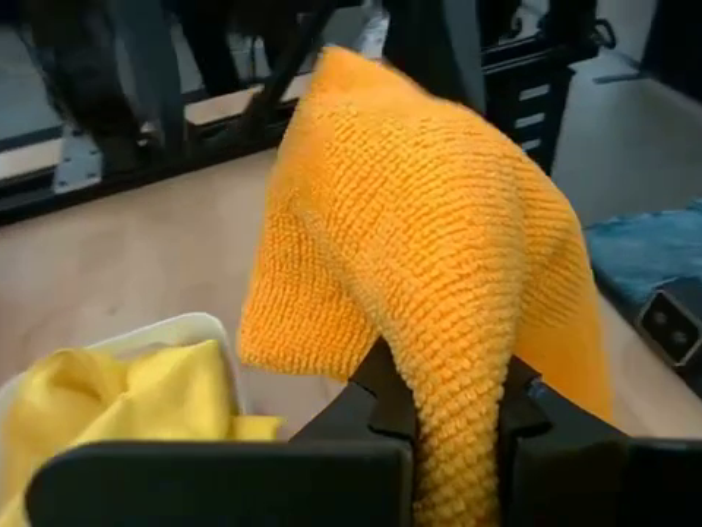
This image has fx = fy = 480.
### i need the depth for the spot at pixel (631, 227)
Roughly 54.4 cm

### i need the depth for the orange towel at (455, 395)
Roughly 7.1 cm

### i need the depth for the spot at pixel (667, 417)
Roughly 29.0 cm

### i need the depth for the spot at pixel (565, 167)
Roughly 178.3 cm

### i need the depth for the spot at pixel (218, 113)
Roughly 66.2 cm

